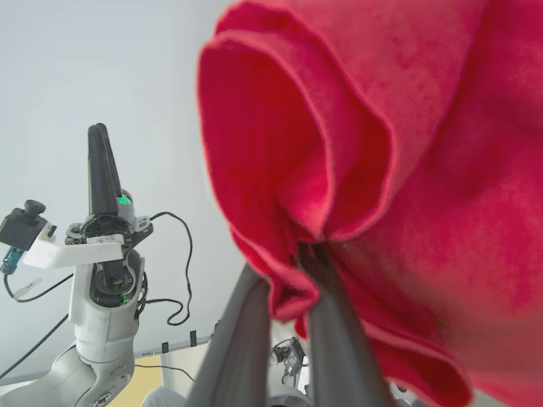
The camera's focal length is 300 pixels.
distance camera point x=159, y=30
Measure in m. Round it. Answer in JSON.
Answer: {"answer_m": 0.78}
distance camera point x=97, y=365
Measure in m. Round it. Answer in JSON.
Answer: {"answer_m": 0.37}
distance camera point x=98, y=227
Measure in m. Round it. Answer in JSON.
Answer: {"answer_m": 0.29}
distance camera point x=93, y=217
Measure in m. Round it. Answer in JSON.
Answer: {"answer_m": 0.29}
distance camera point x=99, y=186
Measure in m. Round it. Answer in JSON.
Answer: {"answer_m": 0.28}
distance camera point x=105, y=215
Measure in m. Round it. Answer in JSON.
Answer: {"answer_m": 0.29}
